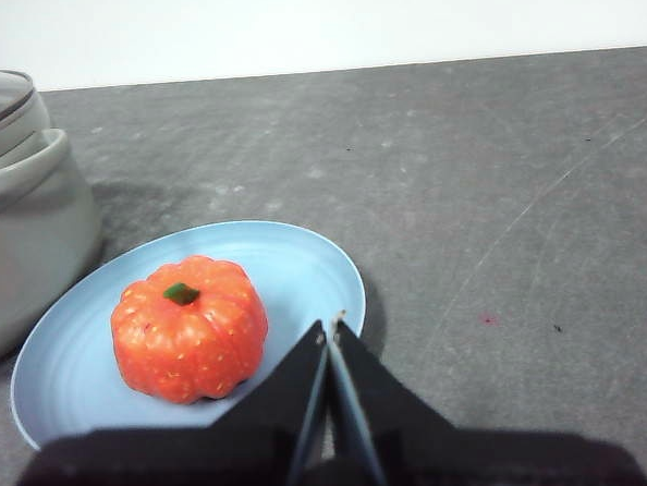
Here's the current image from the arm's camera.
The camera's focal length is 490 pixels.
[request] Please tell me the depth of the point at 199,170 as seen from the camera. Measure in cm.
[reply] 52 cm
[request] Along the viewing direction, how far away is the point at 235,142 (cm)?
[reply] 57 cm
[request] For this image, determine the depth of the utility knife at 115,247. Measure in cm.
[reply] Utility knife not found
